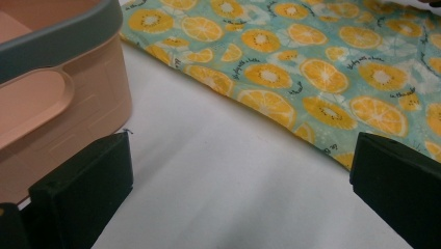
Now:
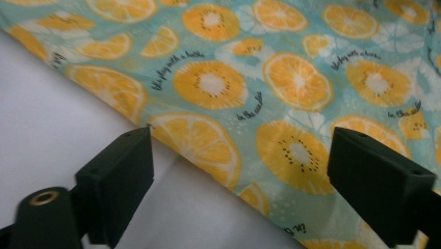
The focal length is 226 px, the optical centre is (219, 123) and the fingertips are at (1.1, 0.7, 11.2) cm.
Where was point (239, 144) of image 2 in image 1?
[293, 104]
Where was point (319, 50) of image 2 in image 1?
[338, 56]
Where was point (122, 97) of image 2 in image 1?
[220, 80]
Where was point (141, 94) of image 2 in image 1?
[230, 80]
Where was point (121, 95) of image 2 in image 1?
[219, 80]
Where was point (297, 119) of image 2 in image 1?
[326, 97]
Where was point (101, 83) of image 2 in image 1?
[207, 74]
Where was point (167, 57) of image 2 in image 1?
[238, 61]
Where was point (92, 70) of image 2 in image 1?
[199, 67]
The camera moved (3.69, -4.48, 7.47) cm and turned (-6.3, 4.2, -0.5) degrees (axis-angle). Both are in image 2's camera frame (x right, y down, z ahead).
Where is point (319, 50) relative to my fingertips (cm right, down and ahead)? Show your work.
In image 1: (338, 56)
Lens distortion: small
With the camera's turn undone = (338, 56) rotated by (6.3, -4.2, 0.5) degrees = (322, 32)
Shift in y = 32 - 50 = -18 px
Pixels from centre = 32 - 123 = -91 px
Depth = (focal length * move down - pixels from centre * move ahead) / shift = (226 * (-4.48) - (-91) * 7.47) / (-18) = (-1012.48 - (-679.77)) / (-18) = -332.71 / (-18) = 18.5 cm
Right of the camera = (x - centre x) * depth / focal length = (319 - 219) * 18.5 / 226 = 8.2 cm
Down from the camera = (y - centre y) * depth / focal length = (50 - 123) * 18.5 / 226 = -6.0 cm
Offset = (right, down, depth) - fingertips = (8.2, -6.0, 18.5) - (1.1, 0.7, 11.2) = (7.1, -6.7, 7.3) cm
Is that point where the fingertips would close? no
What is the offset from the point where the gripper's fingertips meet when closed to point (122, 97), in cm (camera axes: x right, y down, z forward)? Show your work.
In image 1: (220, 80)
Lens distortion: small
With the camera's turn undone = (220, 80) rotated by (6.3, -4.2, 0.5) degrees = (204, 53)
Shift in x = 204 - 122 = 82 px
Pixels from centre = 204 - 219 = -15 px
Depth = (focal length * move right - pixels from centre * move ahead) / shift = (226 * 3.69 - (-15) * 7.47) / 82 = (833.94 - (-112.05)) / 82 = 945.99 / 82 = 11.5 cm
Right of the camera = (x - centre x) * depth / focal length = (122 - 219) * 11.5 / 226 = -4.9 cm
Down from the camera = (y - centre y) * depth / focal length = (97 - 123) * 11.5 / 226 = -1.3 cm
Offset = (right, down, depth) - fingertips = (-4.9, -1.3, 11.5) - (1.1, 0.7, 11.2) = (-6.0, -2.0, 0.3) cm
Is that point where the fingertips would close? no
